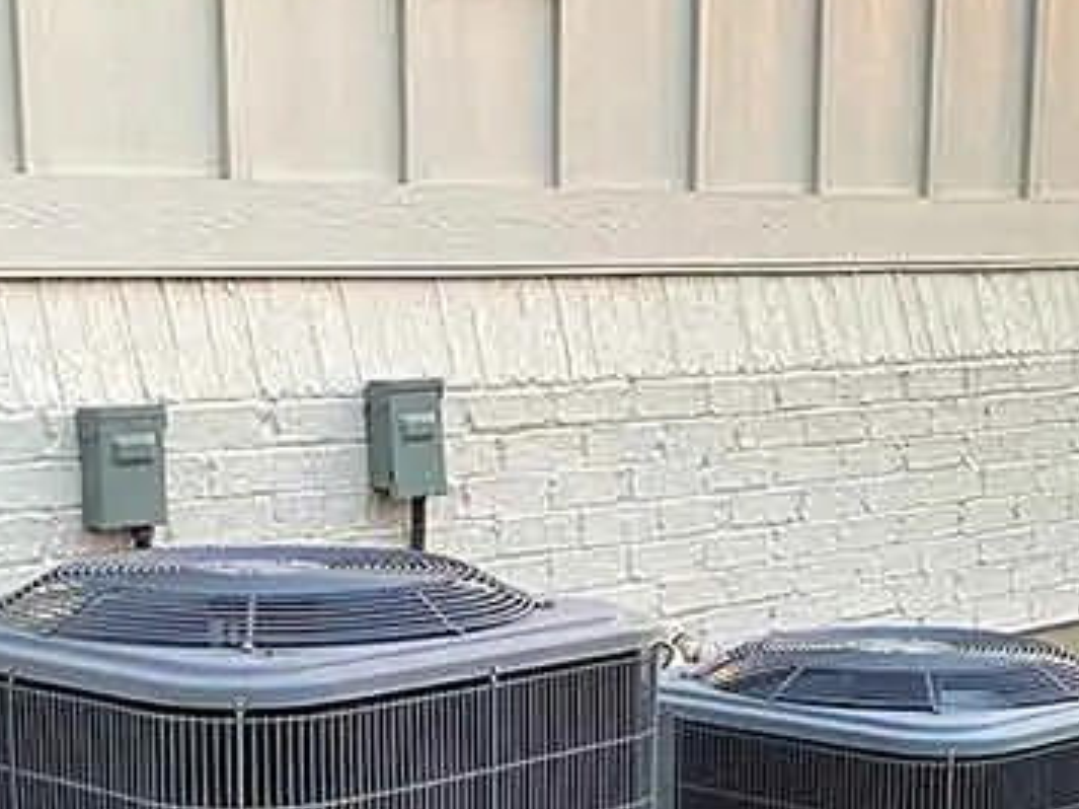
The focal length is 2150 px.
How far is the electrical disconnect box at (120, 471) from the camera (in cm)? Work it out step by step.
Edges: (120, 406), (120, 535)
Real size ~ 24.4 cm
Apparent size = 535 - 406 = 129 px
Depth = focal length * real size / apparent size = 2150 * 24.4 / 129 = 406.7 cm
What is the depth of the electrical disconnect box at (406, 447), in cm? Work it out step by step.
Edges: (405, 379), (409, 503)
Real size ~ 26.2 cm
Apparent size = sqrt((409 - 405)**2 + (503 - 379)**2) = 124 px
Depth = focal length * real size / apparent size = 2150 * 26.2 / 124 = 454.3 cm
